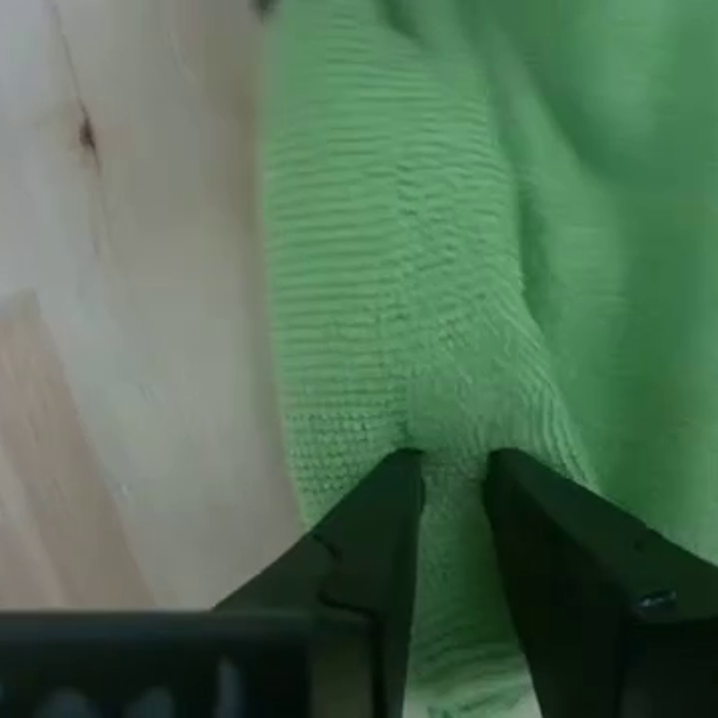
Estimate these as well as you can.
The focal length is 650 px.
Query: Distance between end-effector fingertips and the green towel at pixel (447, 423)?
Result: 0.009 m
